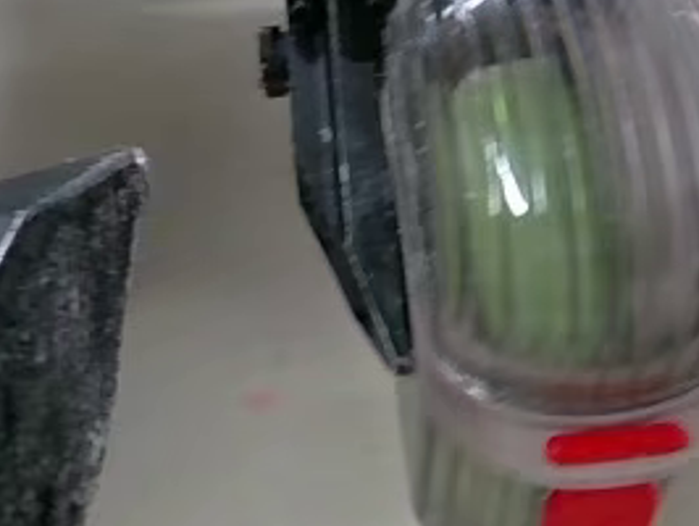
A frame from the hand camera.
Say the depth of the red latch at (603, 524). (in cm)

About 15.1 cm

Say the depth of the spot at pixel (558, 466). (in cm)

About 13.4 cm

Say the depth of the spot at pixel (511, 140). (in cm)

About 12.0 cm

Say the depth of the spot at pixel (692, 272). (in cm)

About 11.9 cm

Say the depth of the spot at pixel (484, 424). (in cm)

About 13.4 cm

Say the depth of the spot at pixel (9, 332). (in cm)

About 7.3 cm

